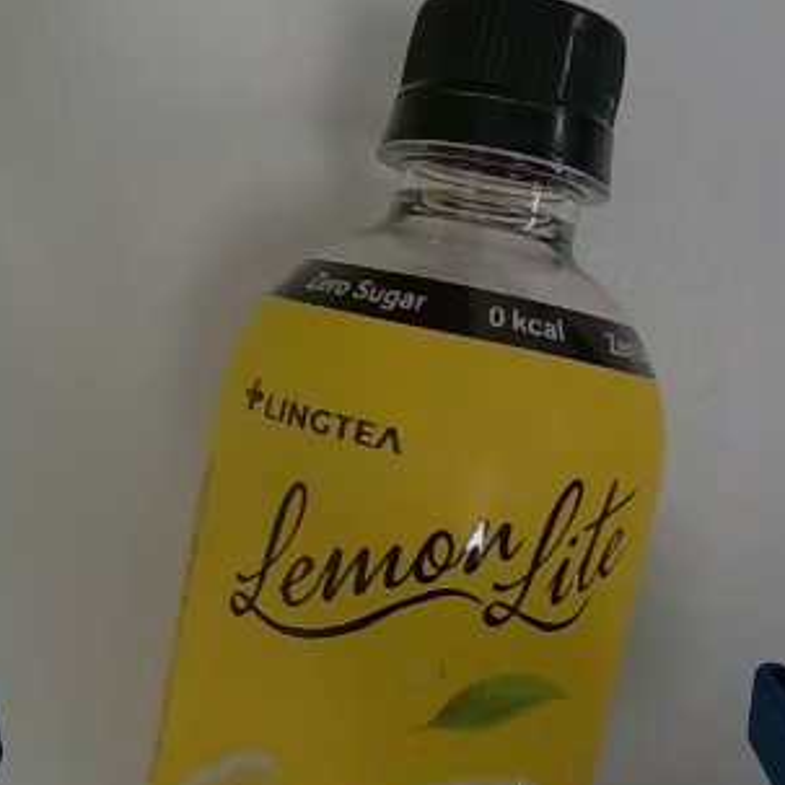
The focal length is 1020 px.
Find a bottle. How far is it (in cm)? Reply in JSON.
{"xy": [418, 550], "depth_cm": 11.7}
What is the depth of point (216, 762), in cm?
12.7
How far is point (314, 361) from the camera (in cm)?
12.2
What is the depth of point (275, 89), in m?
0.172
